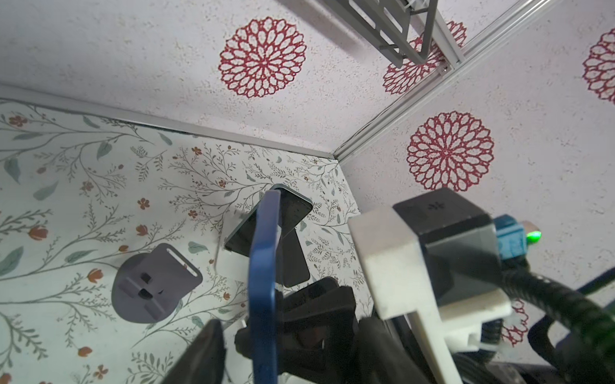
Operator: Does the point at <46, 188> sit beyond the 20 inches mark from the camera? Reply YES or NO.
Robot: NO
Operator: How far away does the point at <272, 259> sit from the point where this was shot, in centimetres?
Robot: 8.2 centimetres
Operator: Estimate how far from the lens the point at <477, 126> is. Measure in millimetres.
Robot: 684 millimetres
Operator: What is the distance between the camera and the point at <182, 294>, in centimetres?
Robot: 29.3 centimetres
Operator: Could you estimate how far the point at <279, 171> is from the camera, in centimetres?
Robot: 63.4 centimetres
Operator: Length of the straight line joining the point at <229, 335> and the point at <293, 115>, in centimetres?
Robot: 47.7 centimetres
